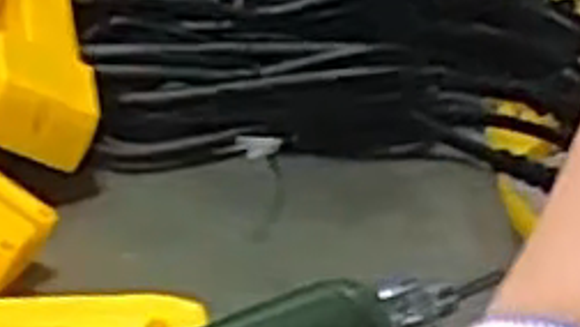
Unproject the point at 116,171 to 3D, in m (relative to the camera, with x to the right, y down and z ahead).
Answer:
(-0.077, 0.003, 0.591)

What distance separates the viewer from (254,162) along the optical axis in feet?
1.980

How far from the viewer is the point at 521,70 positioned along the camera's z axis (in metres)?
0.674

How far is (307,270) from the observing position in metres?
0.528

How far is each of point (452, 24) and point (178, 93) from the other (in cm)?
14.7

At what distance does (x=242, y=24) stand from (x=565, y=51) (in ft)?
0.534

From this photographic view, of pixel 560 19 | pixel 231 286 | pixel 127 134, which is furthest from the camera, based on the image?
pixel 560 19

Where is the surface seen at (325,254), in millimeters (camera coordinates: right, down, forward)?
(14, 36, 534)

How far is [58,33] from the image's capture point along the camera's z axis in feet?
1.962

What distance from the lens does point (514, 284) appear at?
272 millimetres

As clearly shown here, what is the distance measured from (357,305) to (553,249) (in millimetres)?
174

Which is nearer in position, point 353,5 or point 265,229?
point 265,229

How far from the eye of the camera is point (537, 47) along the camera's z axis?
26.88 inches

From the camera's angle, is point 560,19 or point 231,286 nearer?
point 231,286

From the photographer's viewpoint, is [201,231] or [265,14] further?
[265,14]

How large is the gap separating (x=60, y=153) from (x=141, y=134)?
5.3 cm

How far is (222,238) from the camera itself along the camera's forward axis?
1.771 feet

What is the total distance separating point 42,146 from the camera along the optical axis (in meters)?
0.561

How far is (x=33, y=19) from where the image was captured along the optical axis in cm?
58.8

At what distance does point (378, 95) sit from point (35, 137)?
0.515ft

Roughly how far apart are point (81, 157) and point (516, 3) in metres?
0.258

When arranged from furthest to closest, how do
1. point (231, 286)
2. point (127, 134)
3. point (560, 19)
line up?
point (560, 19)
point (127, 134)
point (231, 286)

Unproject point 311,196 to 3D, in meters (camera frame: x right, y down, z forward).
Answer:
(0.009, 0.014, 0.574)
